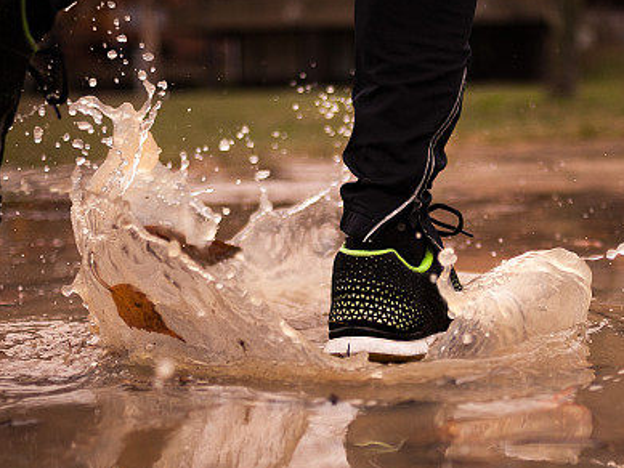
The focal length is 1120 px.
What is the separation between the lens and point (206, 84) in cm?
3005

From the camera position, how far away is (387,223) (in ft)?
5.83

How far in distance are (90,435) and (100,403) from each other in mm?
153

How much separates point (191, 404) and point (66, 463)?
10.9 inches

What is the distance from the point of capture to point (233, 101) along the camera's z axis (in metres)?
18.3

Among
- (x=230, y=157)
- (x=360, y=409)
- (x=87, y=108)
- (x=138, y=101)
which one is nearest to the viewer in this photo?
(x=360, y=409)

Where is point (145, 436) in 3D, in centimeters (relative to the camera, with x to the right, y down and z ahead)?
(-21, 26, 146)

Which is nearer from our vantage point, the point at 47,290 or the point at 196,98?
the point at 47,290

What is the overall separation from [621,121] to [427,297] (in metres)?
8.73

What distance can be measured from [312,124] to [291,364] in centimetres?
977

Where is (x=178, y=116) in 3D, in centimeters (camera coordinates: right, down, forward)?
(-152, -136, 1316)

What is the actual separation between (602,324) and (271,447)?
0.89m

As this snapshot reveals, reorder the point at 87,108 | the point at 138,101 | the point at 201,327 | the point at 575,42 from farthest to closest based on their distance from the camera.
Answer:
the point at 138,101 → the point at 575,42 → the point at 87,108 → the point at 201,327

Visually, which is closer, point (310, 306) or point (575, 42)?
point (310, 306)

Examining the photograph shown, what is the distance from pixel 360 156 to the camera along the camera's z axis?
1.79m

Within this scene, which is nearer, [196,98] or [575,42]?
[575,42]

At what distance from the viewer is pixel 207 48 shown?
33.3m

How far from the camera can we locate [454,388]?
1.63m

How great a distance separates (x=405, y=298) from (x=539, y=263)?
0.40 m

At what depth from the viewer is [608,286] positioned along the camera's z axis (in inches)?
96.1

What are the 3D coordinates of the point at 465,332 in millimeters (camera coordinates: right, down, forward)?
(254, 163, 1835)

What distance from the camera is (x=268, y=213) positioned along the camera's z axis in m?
2.48

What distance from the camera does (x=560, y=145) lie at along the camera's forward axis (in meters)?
7.33
